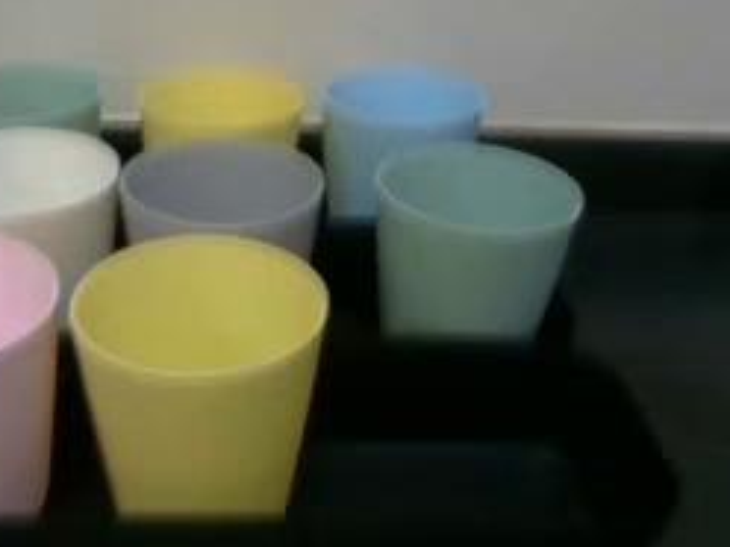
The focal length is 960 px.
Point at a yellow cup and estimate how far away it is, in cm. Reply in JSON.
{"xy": [198, 310], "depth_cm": 30.8}
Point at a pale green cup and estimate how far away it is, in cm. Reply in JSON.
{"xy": [440, 236], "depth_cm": 32.5}
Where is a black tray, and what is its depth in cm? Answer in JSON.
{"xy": [413, 524], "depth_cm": 26.5}
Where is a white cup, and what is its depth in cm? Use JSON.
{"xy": [22, 180], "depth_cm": 37.5}
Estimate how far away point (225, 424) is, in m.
0.256
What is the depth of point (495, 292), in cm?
33.1
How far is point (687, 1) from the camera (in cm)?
48.3
